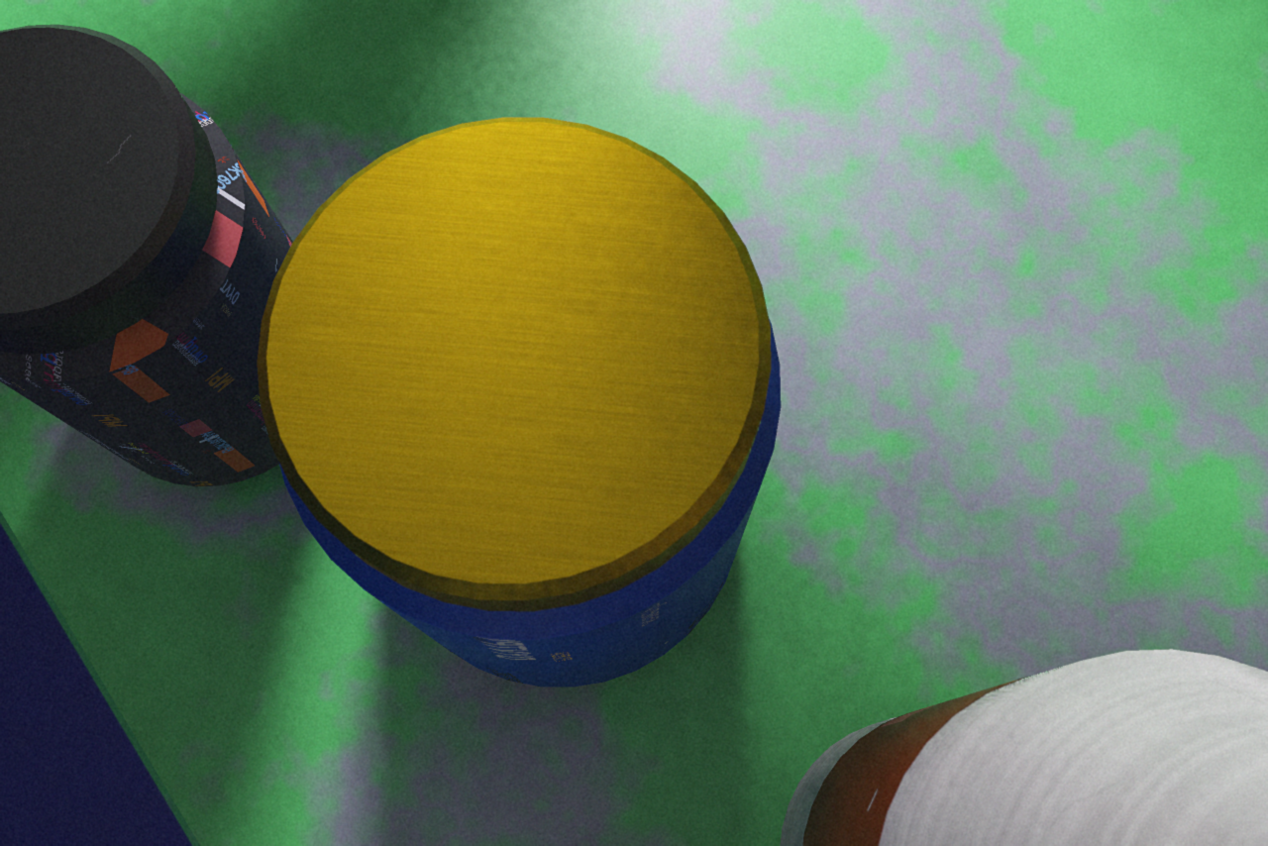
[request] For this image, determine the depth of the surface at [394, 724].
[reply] The distance between the lens and the surface at [394, 724] is 272 mm.
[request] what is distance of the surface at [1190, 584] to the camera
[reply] By my estimate, the surface at [1190, 584] is 280 mm from the camera.
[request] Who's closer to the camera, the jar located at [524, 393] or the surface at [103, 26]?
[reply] Out of the jar located at [524, 393] and the surface at [103, 26], closest to the camera is the jar located at [524, 393].
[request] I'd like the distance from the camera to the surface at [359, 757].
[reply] The surface at [359, 757] appears at a camera distance of 271 mm.
